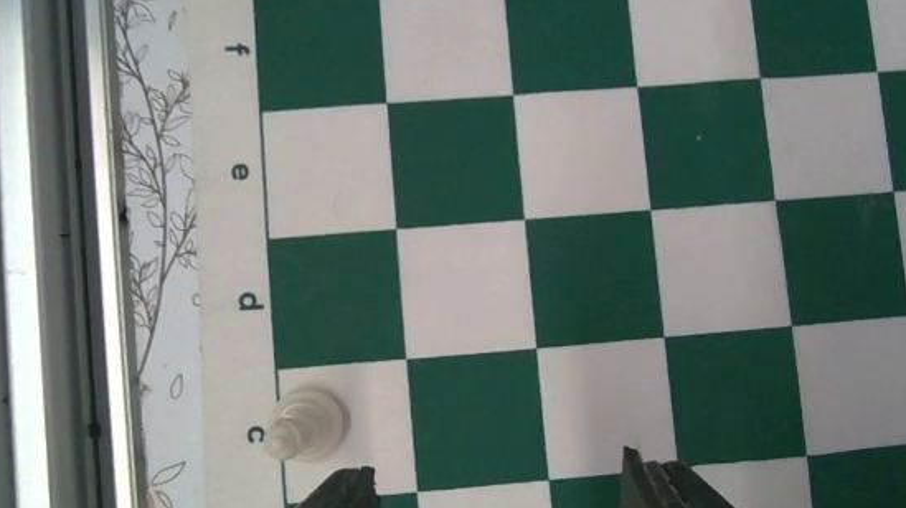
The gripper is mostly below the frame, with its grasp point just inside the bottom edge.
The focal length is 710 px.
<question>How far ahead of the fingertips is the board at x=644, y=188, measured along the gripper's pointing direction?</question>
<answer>12.7 centimetres</answer>
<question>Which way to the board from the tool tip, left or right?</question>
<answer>Right</answer>
